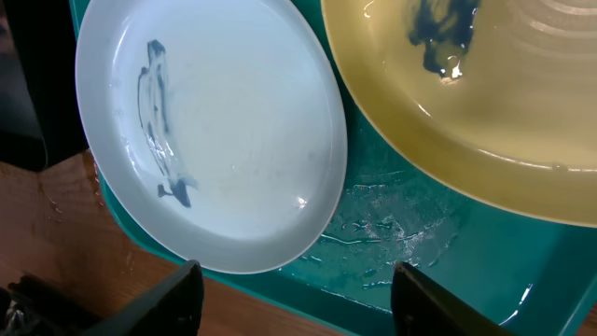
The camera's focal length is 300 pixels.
Measured directly from the gripper's fingertips, is the plate at (208, 94) more than 6 cm away? Reply YES or NO. Answer: YES
Should the turquoise tray at (510, 260) be slid right or left to be centred horizontally, assuming the camera doesn't move? Answer: left
As the frame is displayed, does the turquoise tray at (510, 260) sit down or up from the plate at (208, 94)? Answer: down
